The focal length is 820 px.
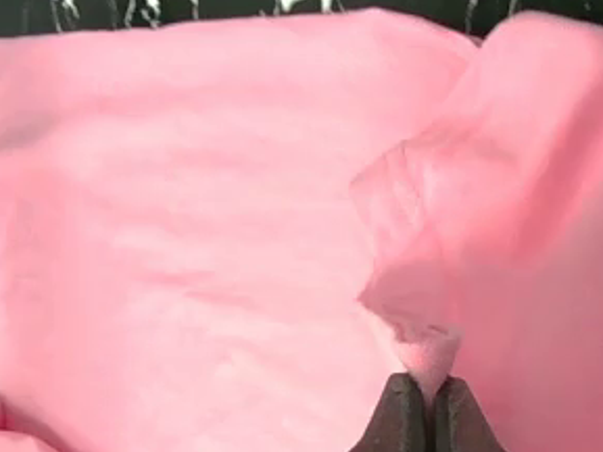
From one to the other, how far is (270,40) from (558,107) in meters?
0.144

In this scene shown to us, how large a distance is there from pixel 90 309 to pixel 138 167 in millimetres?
87

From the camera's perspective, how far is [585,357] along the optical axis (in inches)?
9.26

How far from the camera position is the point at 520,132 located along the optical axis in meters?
0.251

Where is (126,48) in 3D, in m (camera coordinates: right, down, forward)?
(-0.080, -0.083, 0.411)

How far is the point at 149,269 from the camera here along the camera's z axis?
0.414 metres

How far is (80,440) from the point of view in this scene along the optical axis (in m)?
0.471

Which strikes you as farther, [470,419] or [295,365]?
[295,365]

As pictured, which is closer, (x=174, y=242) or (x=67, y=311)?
(x=174, y=242)

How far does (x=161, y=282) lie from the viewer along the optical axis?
40.8 cm

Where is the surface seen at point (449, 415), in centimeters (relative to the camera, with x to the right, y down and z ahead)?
(2.2, 2.8, 11.8)

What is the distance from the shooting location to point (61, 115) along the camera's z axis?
0.451 meters

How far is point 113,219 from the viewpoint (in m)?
0.430

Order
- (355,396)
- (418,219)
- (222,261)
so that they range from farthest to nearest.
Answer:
1. (222,261)
2. (355,396)
3. (418,219)

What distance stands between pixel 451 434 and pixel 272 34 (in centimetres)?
26.3

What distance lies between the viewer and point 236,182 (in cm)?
36.8

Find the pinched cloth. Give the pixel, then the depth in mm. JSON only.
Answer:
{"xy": [428, 348], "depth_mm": 149}

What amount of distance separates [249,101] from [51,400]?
23.2 cm
